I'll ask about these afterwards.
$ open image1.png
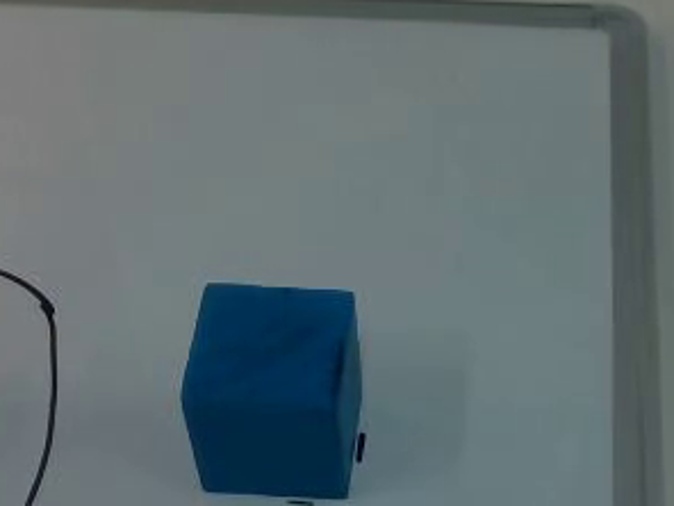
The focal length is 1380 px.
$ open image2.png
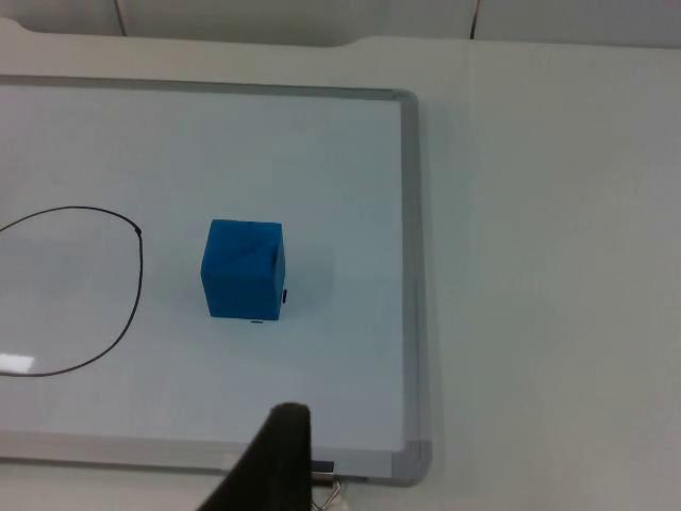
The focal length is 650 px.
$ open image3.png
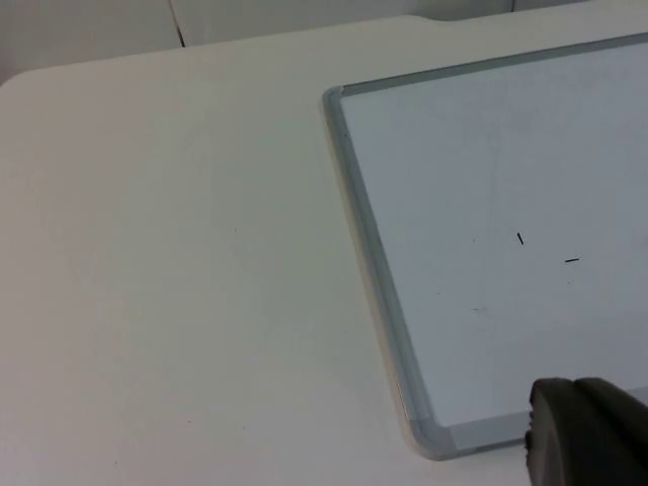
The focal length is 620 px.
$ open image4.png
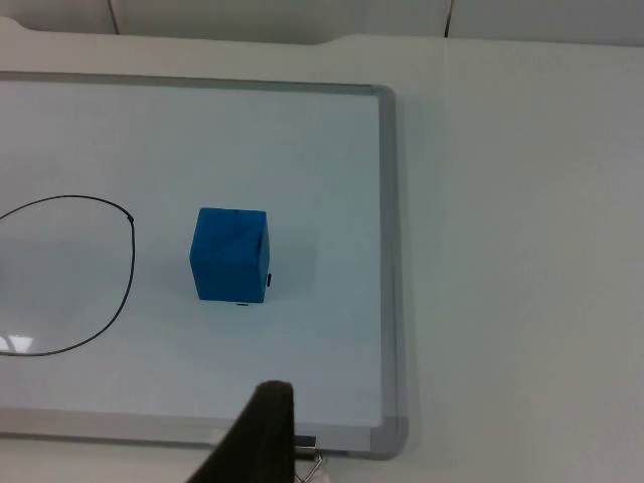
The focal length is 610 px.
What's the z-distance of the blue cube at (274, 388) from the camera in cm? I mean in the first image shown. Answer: 42.9 cm
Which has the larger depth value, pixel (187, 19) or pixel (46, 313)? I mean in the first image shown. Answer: Pixel (187, 19)
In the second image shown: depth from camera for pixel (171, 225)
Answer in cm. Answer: 52.1 cm
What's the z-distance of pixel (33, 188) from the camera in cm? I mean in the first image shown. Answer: 58.1 cm
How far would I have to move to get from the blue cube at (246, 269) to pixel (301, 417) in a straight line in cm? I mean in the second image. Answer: 32.5 cm
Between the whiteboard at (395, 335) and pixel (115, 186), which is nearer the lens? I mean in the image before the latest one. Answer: The whiteboard at (395, 335)
